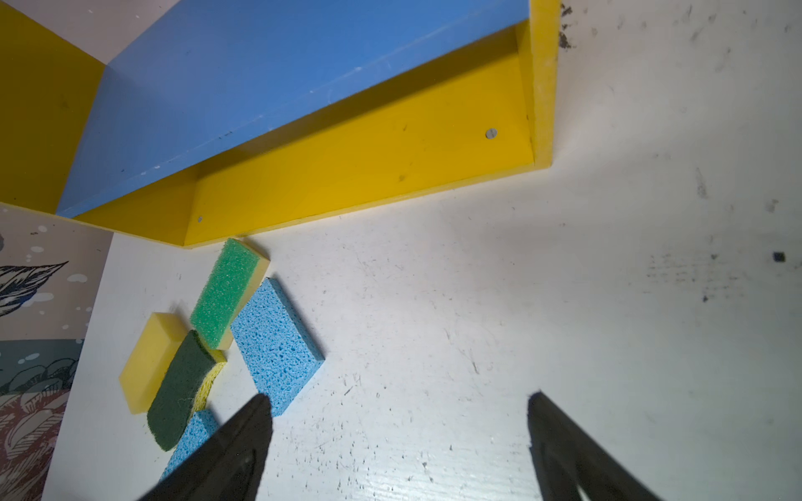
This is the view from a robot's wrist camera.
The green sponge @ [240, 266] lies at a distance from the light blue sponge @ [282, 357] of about 4.8 in.
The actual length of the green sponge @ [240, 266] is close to 4.7 in.
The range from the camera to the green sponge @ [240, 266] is 13.4 in.
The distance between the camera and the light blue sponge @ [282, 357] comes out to 11.4 in.
